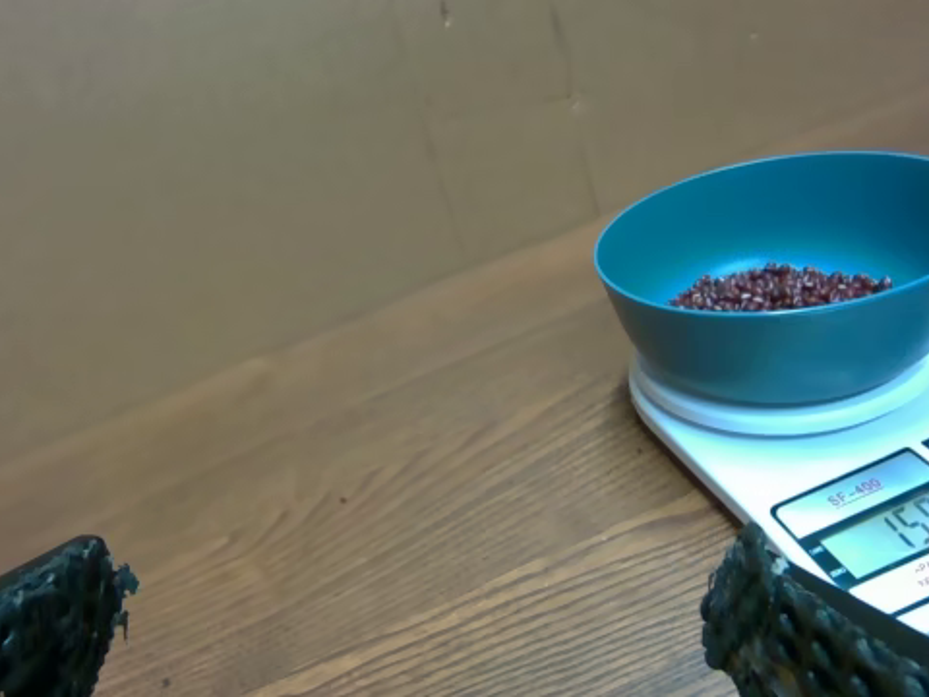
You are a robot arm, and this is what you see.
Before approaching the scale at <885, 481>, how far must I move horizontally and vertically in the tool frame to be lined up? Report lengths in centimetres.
18.9 centimetres right, 8.9 centimetres down
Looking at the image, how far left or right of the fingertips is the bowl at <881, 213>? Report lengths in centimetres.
23.5 centimetres right
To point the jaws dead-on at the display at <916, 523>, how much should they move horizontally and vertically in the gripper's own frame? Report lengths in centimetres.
19.0 centimetres right, 9.4 centimetres down
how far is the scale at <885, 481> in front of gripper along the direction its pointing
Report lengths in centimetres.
13.6 centimetres
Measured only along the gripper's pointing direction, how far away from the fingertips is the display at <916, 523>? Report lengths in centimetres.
11.6 centimetres
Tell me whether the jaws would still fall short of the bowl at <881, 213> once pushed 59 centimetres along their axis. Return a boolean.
False
